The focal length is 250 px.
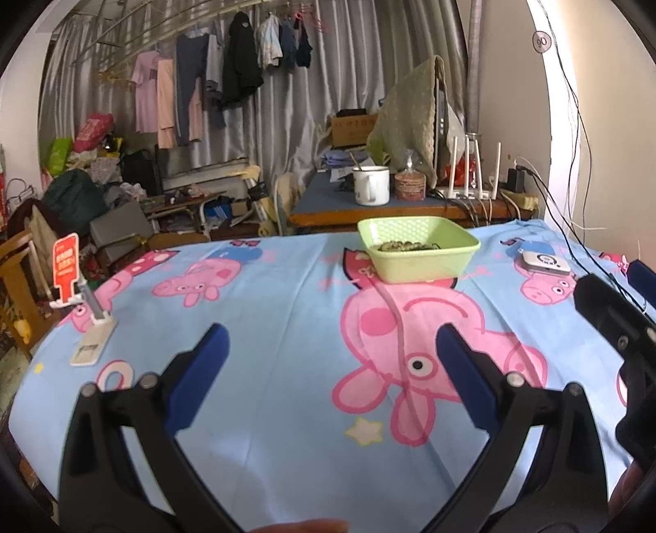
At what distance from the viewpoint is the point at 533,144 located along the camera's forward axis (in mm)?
488

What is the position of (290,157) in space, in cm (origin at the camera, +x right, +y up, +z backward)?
(-30.1, 73.6, -171.1)

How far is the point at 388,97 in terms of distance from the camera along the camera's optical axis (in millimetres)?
908

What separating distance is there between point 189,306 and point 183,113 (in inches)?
63.43

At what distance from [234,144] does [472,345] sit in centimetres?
200.8

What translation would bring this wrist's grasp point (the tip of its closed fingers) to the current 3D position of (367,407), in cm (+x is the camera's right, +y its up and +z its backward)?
(2.9, -8.5, -4.6)

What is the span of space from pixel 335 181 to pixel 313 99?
3.504ft

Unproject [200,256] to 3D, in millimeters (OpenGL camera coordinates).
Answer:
(-278, 4, -483)

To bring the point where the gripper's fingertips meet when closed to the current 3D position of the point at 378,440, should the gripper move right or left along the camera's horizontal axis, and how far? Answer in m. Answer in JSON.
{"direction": "right", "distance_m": 0.034}

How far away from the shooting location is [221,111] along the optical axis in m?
1.570

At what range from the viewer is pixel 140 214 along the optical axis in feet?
4.728

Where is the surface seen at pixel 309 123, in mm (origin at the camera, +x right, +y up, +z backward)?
(-163, 993, -1664)

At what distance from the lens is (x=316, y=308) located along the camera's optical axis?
306 mm

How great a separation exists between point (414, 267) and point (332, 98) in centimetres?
174.1

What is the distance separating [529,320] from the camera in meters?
0.230

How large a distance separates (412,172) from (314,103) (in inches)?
55.11

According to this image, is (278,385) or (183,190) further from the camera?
(183,190)

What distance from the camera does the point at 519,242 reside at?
1.369 ft

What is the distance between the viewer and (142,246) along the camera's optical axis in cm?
104.0

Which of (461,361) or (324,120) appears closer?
(461,361)

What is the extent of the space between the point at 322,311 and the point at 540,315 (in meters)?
0.283

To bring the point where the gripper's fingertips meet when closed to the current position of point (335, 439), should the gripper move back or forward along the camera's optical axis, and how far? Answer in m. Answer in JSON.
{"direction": "forward", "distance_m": 0.022}

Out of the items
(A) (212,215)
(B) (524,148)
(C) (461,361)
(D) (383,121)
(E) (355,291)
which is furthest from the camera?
(A) (212,215)

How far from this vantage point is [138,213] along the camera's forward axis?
1420 millimetres

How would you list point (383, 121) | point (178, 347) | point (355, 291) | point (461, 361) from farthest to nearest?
point (383, 121), point (355, 291), point (178, 347), point (461, 361)

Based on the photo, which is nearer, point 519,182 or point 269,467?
point 269,467

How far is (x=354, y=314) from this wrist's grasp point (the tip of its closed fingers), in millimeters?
164
